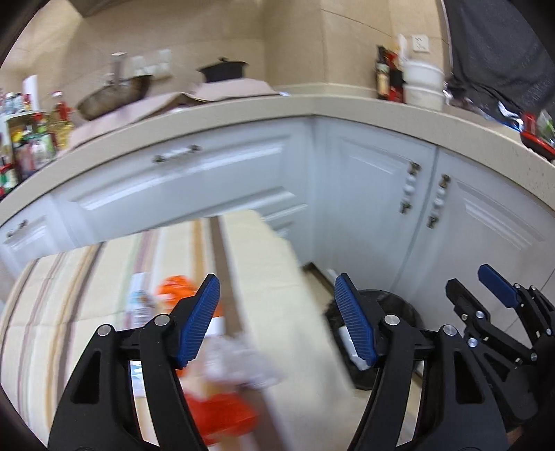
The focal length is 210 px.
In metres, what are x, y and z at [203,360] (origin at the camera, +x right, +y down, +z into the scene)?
(-0.069, 0.125, 0.159)

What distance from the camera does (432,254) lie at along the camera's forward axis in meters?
0.39

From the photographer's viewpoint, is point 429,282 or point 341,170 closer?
point 429,282

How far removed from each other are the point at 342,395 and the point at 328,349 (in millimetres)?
57

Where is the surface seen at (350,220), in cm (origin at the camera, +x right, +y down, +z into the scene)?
(22.1, -1.3, 63.2)

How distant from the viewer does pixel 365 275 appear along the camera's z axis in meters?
0.65

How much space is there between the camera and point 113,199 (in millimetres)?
433

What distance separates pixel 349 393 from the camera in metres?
0.15

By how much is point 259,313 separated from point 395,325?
19.5 cm

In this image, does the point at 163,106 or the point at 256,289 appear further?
the point at 163,106

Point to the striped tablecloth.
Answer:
(69, 312)

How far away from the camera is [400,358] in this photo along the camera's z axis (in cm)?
5.3

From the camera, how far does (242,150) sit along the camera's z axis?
560 mm

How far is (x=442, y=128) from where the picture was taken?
265 millimetres

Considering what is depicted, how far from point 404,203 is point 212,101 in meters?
0.52

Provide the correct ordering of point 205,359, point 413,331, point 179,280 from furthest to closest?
point 179,280, point 205,359, point 413,331

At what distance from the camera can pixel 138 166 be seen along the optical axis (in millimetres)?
432

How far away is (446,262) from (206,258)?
0.48 m
